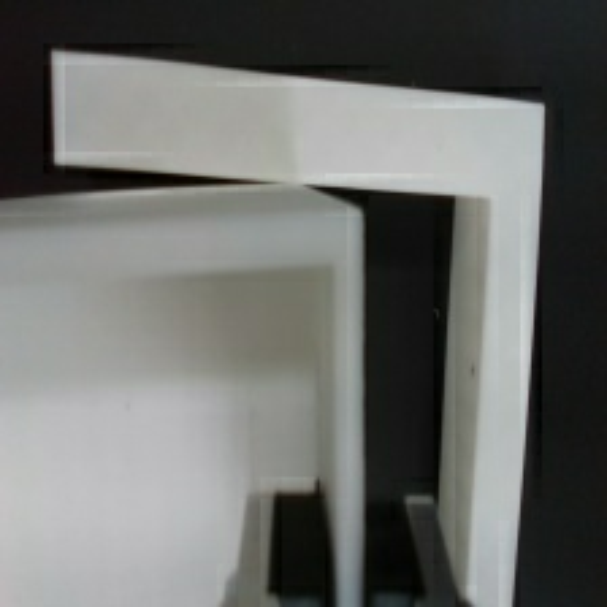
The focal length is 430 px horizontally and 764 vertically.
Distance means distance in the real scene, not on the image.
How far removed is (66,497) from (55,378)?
23mm

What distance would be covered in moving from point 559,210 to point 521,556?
0.09 m

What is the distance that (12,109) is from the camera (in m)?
0.16

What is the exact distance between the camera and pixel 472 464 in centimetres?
16.9

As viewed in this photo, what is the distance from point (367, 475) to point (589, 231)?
117 mm

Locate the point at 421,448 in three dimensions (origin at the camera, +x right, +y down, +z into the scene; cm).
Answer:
(5.2, 3.8, 19.5)

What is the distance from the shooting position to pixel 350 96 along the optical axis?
0.15m

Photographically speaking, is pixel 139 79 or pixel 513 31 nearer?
pixel 139 79

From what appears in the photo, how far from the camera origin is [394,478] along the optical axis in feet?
0.64

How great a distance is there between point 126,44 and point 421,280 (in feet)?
0.43

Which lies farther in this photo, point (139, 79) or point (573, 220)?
point (573, 220)

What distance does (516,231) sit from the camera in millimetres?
161

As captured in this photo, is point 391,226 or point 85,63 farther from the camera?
point 391,226

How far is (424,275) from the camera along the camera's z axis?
0.19 m

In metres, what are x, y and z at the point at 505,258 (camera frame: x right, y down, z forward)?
(0.074, -0.008, 0.162)

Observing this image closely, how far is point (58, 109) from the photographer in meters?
0.14

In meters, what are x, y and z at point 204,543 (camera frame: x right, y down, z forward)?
(-0.036, 0.048, 0.148)

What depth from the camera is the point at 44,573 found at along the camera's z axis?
145 mm

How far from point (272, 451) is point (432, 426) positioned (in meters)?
0.08

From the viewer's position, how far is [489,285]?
16.2cm

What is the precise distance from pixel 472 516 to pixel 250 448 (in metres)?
0.09
